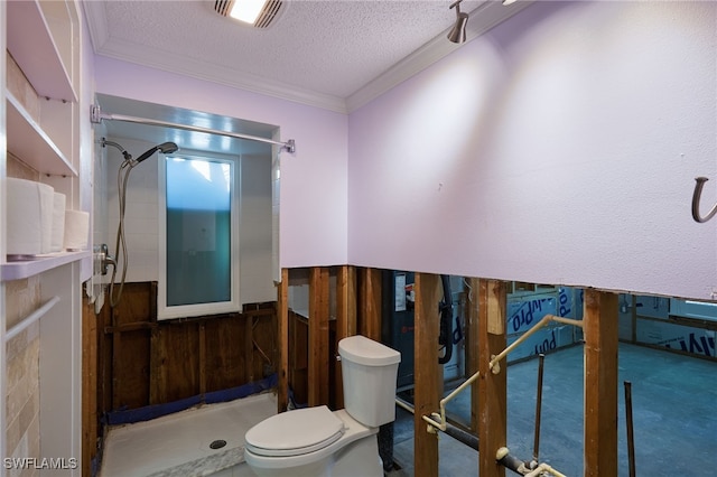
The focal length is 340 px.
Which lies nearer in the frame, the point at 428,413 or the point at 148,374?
the point at 428,413

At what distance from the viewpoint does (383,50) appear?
5.86 feet

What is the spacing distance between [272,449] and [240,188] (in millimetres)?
2232

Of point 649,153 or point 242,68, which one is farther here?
point 242,68

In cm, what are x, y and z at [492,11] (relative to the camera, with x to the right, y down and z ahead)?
(57, -96, 142)

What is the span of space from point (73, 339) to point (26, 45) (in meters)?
0.87

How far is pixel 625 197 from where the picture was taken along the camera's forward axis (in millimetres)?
1067

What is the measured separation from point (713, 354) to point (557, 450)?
11.8 feet

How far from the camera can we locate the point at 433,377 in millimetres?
1877

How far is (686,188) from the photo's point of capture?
37.5 inches

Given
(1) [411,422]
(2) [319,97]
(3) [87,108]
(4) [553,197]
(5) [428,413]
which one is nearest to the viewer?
(4) [553,197]

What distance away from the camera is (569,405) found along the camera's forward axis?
3.17 meters

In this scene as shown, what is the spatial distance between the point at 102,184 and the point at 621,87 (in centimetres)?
276

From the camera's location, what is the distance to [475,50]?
1538 mm

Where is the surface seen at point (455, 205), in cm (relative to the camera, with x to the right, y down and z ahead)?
(47, -16, 163)

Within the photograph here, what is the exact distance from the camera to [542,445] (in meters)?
2.57

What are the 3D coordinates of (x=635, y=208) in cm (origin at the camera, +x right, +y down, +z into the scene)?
(86, -9, 105)

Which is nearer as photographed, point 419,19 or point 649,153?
point 649,153

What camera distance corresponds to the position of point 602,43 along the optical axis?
1124mm

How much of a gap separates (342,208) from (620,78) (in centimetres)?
169

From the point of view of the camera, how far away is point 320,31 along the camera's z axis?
5.32 ft

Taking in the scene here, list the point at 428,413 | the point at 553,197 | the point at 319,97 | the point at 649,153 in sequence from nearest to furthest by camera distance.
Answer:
the point at 649,153
the point at 553,197
the point at 428,413
the point at 319,97

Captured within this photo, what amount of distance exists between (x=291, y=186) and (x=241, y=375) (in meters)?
1.89
